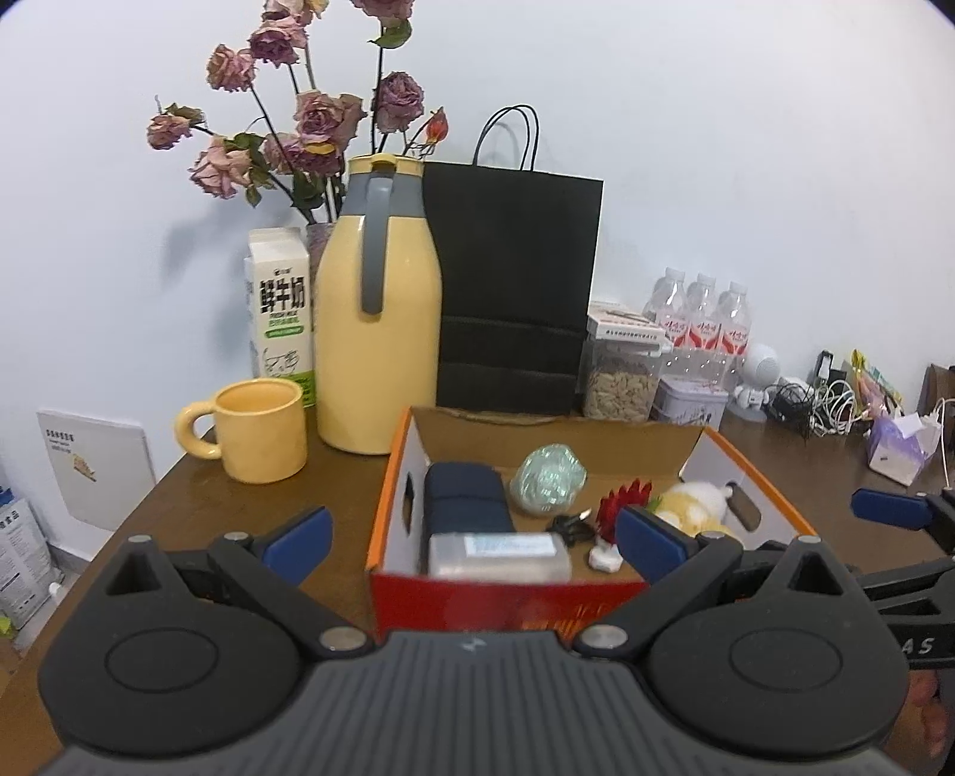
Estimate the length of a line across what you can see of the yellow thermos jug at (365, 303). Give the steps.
Physical span ≈ 13.1 cm
Endpoints: (314, 303), (440, 303)
Apparent span = 440 - 314 = 126 px
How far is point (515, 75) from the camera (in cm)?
53.9
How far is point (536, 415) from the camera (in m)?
0.611
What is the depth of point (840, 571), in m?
0.066
